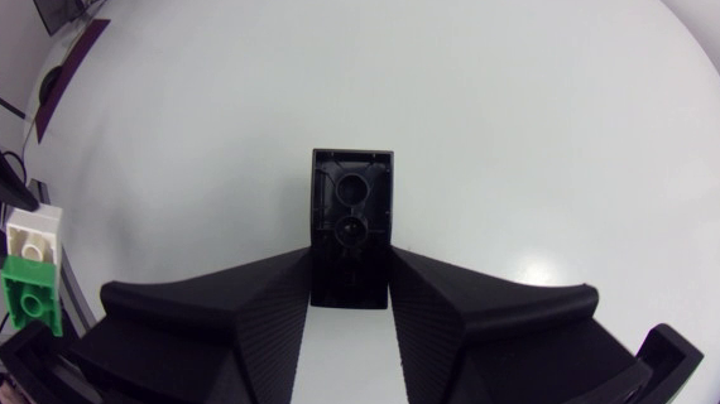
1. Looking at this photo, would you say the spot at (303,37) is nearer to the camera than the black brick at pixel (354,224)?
no
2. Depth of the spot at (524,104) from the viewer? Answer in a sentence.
In this image, the depth of the spot at (524,104) is roughly 0.186 m.
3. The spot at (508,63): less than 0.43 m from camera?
yes
